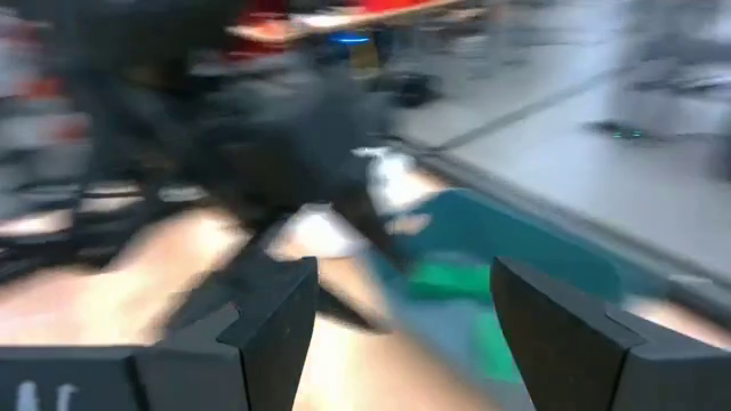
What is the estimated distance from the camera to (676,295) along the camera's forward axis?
32.6 centimetres

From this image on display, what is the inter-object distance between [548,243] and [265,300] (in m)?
0.304

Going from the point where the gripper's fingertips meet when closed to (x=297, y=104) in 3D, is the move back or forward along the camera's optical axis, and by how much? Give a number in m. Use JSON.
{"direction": "forward", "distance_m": 0.034}

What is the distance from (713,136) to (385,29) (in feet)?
8.197

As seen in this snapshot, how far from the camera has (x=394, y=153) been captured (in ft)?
2.002

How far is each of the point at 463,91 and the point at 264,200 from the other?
3.235 m

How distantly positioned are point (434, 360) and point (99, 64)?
0.283m

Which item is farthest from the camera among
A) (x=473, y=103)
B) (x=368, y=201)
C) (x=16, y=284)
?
(x=473, y=103)

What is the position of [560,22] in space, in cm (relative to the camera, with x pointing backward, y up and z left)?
(-395.3, 199.4, -208.0)

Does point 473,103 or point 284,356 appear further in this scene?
point 473,103

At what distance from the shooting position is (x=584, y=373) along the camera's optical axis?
0.066m

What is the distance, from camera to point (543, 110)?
2.721m

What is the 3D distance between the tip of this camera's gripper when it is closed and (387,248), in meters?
0.127

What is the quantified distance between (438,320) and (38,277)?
486 mm

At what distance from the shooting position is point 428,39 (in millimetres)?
3496

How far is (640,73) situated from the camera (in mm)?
2394

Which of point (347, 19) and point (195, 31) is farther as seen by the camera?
point (347, 19)

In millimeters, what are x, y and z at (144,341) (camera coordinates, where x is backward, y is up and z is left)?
(-358, -132, 218)

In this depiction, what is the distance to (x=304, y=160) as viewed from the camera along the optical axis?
15.2 cm

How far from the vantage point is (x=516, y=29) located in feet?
12.374

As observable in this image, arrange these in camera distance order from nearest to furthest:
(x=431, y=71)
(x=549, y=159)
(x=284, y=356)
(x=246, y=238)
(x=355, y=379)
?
(x=284, y=356) → (x=246, y=238) → (x=355, y=379) → (x=549, y=159) → (x=431, y=71)

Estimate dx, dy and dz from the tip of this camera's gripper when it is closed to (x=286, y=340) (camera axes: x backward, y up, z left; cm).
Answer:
(3.2, -1.0, 2.8)

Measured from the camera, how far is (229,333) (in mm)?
61

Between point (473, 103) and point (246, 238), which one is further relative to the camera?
point (473, 103)

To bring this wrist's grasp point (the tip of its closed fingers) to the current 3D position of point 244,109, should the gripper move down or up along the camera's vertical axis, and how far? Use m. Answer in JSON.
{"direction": "up", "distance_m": 0.061}

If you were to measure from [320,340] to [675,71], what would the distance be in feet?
9.589

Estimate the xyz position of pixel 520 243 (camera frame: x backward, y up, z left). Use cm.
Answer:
(-34.2, -3.4, -14.2)
